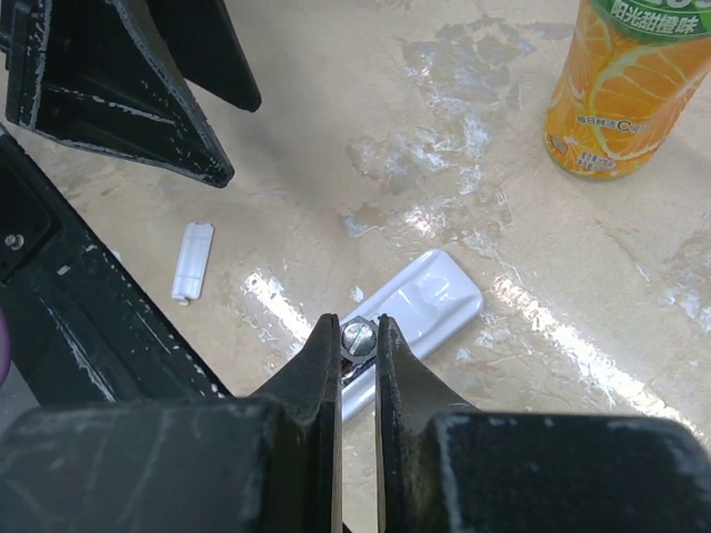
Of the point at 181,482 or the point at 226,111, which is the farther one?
the point at 226,111

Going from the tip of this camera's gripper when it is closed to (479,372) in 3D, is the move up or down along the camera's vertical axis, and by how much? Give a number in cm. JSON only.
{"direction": "down", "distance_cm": 4.1}

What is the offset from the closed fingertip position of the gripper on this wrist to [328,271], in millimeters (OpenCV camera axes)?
(-23, -19, 145)

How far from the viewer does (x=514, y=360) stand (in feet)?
0.831

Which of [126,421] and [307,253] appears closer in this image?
[126,421]

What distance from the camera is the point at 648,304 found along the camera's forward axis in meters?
0.242

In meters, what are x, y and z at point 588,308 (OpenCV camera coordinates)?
(0.128, 0.020, 0.249)

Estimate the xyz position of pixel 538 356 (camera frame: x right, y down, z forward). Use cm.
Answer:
(10.0, 4.8, 25.1)

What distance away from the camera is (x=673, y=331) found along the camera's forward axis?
0.775 ft

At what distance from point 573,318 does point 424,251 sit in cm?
9.6

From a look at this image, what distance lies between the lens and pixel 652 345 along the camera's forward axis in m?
0.237

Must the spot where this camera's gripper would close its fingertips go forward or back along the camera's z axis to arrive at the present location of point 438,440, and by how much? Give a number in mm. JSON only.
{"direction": "back", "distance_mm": 109}

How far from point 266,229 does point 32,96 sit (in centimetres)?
16.6

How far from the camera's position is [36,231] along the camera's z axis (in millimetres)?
355

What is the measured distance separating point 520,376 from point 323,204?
16.9 cm

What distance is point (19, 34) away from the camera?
0.145m

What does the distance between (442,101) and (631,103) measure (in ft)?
0.436

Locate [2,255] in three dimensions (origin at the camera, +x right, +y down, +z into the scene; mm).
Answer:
(-299, -14, 357)

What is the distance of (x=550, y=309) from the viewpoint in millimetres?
254

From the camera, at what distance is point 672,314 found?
0.781 ft

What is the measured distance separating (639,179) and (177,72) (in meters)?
0.254

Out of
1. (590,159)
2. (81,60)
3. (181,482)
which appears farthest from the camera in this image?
(590,159)

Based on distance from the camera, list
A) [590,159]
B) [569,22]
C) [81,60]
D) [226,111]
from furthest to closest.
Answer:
[226,111] → [569,22] → [590,159] → [81,60]

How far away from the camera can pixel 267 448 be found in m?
0.041

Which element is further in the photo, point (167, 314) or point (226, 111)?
point (226, 111)

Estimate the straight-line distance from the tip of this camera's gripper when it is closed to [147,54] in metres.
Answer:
0.129
